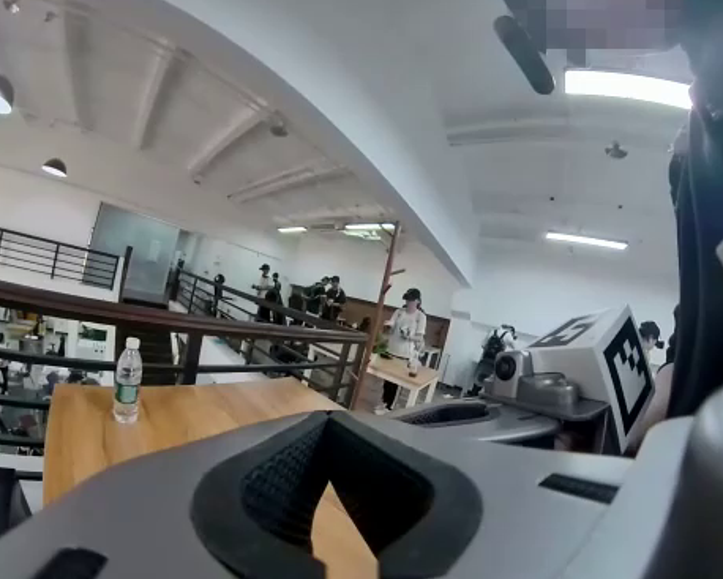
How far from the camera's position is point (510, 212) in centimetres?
371.5

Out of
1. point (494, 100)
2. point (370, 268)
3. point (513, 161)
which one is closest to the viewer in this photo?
point (494, 100)

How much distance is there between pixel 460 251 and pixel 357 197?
2.322 meters

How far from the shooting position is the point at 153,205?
4190 mm

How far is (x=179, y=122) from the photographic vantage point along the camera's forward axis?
296.8 cm

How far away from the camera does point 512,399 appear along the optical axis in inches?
5.18

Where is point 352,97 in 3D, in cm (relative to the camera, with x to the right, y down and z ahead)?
(-2.1, -120.2, 126.0)

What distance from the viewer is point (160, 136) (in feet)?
10.748

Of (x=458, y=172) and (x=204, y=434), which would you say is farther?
(x=458, y=172)

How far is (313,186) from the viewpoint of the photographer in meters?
4.523

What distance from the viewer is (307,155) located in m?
3.689

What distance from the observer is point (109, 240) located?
3790mm

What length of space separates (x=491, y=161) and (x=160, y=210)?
21.789 ft

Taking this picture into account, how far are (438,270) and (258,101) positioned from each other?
14.388 feet

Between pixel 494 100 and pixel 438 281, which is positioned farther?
pixel 438 281

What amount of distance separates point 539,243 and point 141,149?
340.37 inches

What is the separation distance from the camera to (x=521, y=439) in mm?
93

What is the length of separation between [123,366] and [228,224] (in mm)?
6157

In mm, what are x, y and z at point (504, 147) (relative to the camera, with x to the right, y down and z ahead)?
(1773, -1712, 2499)

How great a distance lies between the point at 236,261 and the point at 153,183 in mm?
2779

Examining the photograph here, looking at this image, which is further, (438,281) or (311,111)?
(438,281)

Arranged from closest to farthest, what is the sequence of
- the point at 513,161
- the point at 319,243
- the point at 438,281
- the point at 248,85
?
the point at 248,85 → the point at 513,161 → the point at 438,281 → the point at 319,243

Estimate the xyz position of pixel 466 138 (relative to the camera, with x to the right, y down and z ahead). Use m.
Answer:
(1.233, -1.717, 2.406)
